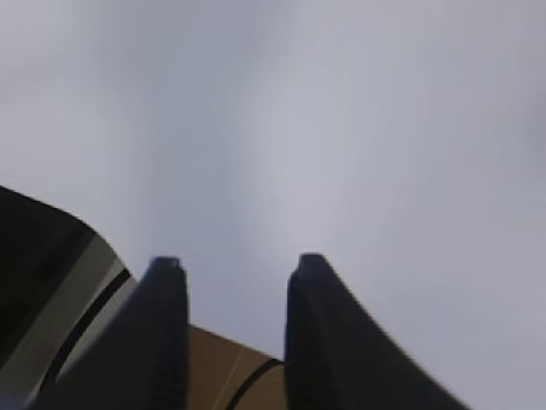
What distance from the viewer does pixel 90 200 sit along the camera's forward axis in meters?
0.28

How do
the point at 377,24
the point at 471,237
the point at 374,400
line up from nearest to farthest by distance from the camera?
the point at 374,400, the point at 377,24, the point at 471,237

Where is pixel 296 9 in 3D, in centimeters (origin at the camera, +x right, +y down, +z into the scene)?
(0.9, -7.4, 25.8)

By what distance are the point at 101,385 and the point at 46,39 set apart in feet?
0.68

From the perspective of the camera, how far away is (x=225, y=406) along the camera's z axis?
32.7 cm

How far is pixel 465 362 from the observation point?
309 mm

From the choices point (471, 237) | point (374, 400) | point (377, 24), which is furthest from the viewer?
point (471, 237)

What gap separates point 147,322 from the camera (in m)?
0.09

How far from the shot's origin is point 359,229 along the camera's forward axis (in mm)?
288

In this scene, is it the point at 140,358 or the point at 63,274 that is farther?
the point at 63,274

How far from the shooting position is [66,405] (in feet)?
0.25

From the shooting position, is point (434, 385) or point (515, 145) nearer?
point (434, 385)

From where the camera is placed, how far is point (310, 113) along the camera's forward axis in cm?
27.1

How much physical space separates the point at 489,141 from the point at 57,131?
17.0 centimetres

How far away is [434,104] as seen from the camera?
0.27m

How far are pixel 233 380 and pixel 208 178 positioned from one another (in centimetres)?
9.3

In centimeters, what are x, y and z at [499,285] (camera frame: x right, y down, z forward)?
(9.3, 3.2, 29.8)

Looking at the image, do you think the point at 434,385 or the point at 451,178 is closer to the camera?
the point at 434,385

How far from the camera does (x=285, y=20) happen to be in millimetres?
259

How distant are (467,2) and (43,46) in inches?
6.34

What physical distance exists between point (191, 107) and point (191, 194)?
3.5cm

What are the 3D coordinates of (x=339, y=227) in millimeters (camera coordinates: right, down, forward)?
(27, 9, 287)

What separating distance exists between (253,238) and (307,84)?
0.07 m
